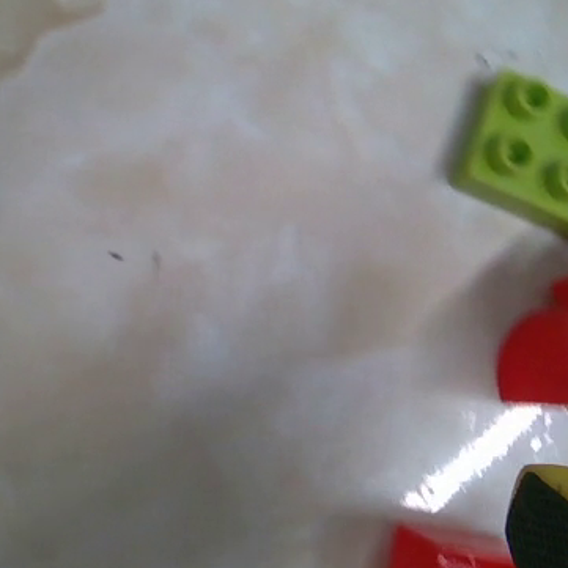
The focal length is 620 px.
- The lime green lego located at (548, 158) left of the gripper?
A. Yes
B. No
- B.
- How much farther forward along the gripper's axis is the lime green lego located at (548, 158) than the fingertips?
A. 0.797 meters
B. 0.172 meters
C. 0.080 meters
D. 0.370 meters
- C.
